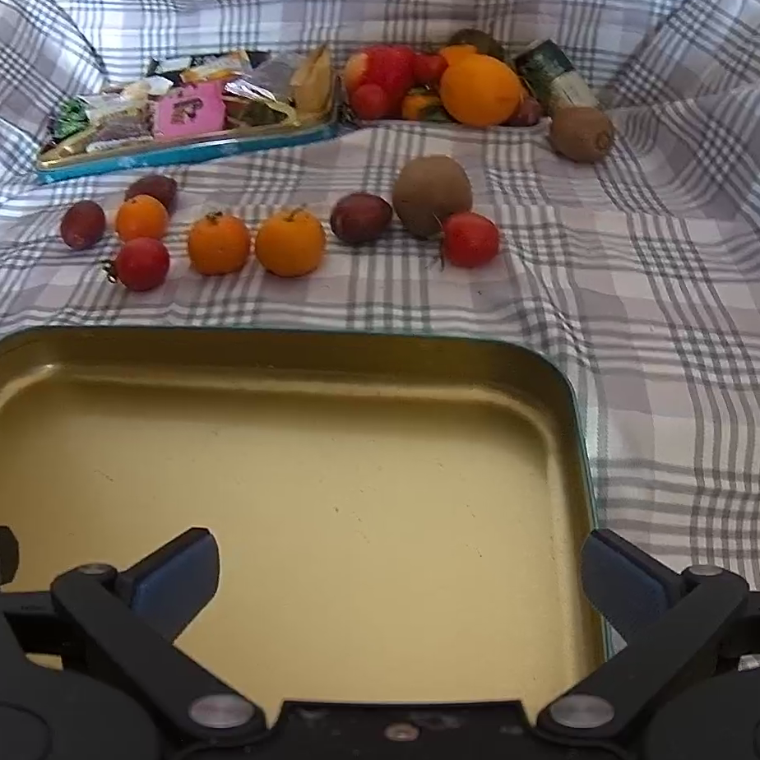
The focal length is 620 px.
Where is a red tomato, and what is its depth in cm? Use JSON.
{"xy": [470, 245], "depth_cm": 37.0}
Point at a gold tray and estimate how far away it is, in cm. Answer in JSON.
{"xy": [391, 498], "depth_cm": 26.8}
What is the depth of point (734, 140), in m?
0.39
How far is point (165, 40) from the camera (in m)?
0.61
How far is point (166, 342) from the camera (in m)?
0.30
